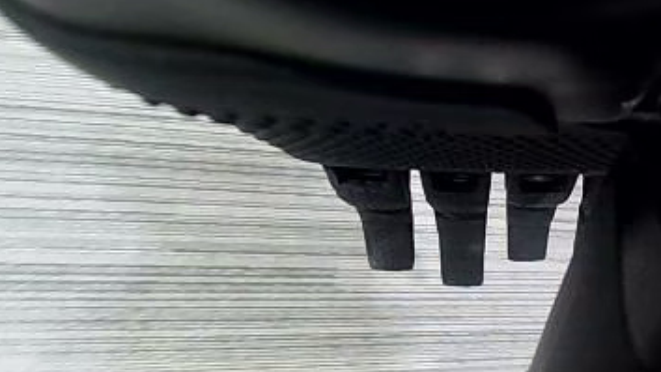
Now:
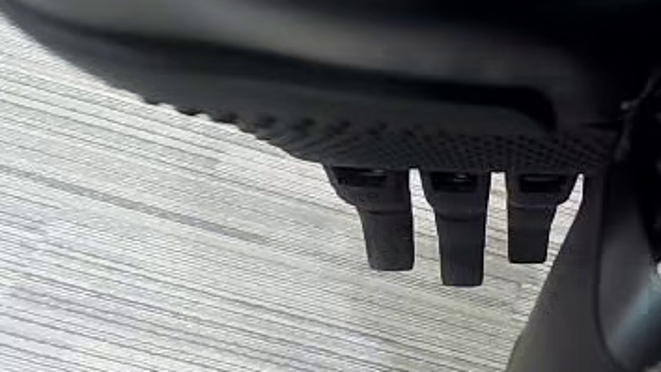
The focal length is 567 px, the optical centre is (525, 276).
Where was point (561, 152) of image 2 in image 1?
on the gripper
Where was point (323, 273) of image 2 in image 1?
hidden
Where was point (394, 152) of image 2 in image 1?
on the gripper
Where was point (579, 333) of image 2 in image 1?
on the gripper
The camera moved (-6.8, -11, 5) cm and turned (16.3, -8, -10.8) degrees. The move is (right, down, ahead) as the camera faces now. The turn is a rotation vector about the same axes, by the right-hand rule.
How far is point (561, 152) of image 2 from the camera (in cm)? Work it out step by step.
In image 1: it moves with the camera, so can't triangulate
Estimated depth ≈ 7.2 cm
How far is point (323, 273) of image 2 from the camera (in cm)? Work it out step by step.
In image 1: hidden, so can't triangulate
Estimated depth ≈ 59.8 cm
